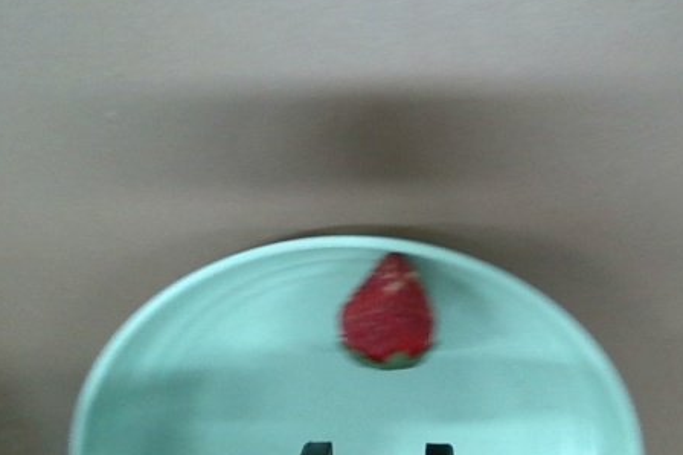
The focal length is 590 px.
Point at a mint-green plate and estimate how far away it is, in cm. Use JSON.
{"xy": [206, 393], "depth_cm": 21.6}
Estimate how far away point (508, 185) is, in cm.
19.5
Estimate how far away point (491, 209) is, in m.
0.20
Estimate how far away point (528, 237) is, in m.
0.20
